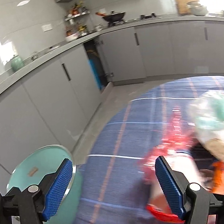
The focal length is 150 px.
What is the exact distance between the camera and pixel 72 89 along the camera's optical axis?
1122mm

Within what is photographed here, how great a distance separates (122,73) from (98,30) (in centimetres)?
64.5

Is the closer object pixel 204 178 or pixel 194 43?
pixel 204 178

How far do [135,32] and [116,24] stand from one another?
13.98 inches

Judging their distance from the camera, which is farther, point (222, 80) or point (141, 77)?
point (141, 77)

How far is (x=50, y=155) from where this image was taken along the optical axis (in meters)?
0.378

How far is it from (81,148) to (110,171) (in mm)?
988

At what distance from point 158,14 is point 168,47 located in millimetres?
689

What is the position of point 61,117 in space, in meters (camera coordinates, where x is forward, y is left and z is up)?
(0.993, 0.361, -0.037)

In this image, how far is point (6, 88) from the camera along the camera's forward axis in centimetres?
57.6

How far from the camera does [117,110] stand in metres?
1.496

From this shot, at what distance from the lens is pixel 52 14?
1553mm

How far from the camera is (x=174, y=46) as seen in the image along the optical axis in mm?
1426

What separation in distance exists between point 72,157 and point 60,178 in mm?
241

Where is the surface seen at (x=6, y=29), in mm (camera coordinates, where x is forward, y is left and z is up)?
(973, 1032, 841)

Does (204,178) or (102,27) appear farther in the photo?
(102,27)

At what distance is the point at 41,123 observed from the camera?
0.819 meters

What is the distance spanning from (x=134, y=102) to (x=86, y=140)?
93.2 cm

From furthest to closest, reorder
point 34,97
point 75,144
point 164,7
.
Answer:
point 164,7, point 75,144, point 34,97

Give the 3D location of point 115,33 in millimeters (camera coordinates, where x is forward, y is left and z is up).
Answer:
(1524, -47, 913)

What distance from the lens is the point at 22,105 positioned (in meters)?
0.689

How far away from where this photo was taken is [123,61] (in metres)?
1.720

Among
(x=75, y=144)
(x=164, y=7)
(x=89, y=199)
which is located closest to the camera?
(x=89, y=199)
